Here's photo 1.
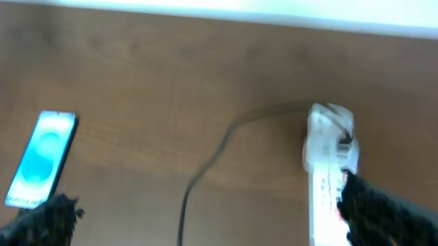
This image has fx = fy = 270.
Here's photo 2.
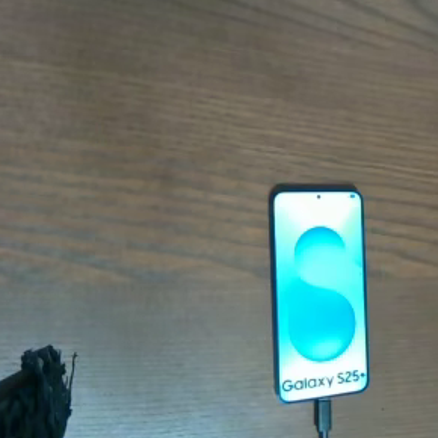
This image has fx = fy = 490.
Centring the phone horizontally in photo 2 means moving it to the left.
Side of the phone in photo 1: left.
